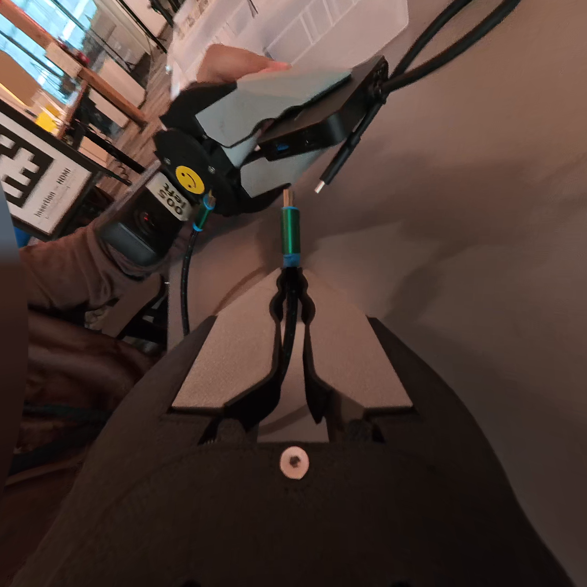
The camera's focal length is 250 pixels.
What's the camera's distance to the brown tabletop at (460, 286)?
Close to 15.5 centimetres.
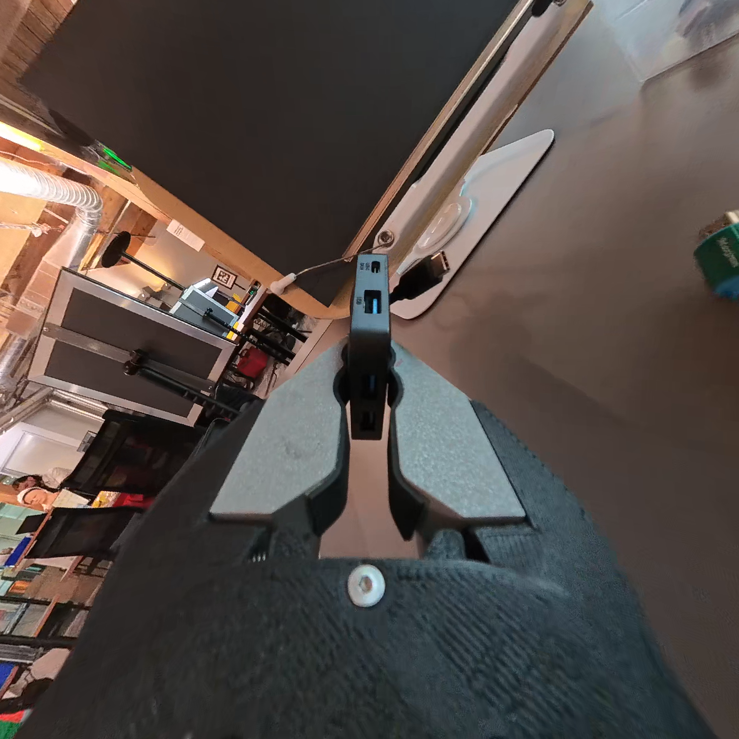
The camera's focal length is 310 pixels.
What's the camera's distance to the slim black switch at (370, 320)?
Close to 10.1 centimetres.
